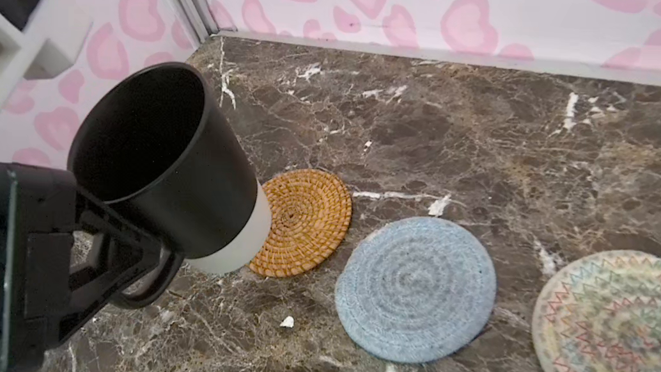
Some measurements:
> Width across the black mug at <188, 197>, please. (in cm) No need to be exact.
About 7 cm.
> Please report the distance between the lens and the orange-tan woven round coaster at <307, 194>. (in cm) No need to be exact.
It's about 38 cm away.
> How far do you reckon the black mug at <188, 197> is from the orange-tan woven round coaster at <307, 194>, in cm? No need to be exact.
Just about 17 cm.
